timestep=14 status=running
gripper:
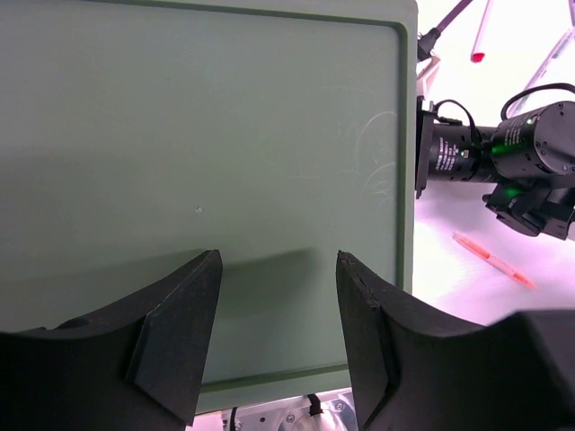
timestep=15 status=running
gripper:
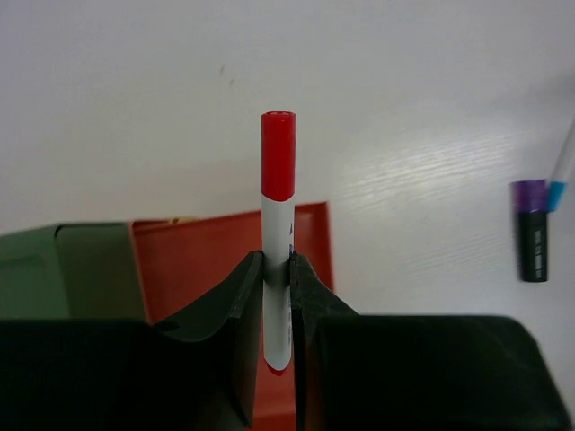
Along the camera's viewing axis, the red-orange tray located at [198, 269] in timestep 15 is 12 in out.
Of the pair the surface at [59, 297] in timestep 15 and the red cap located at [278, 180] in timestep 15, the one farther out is the surface at [59, 297] in timestep 15.
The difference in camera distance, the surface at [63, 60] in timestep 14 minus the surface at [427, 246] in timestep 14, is -12 in.
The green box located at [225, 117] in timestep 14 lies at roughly 6 in from the camera.
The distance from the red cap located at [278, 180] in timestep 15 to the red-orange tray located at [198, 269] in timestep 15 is 8 in.
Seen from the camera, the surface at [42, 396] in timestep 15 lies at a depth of 1 in.
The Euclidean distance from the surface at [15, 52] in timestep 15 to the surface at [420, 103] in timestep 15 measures 18 in.
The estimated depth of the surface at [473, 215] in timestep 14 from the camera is 17 in.
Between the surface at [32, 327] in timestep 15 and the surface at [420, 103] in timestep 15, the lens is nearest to the surface at [32, 327] in timestep 15.
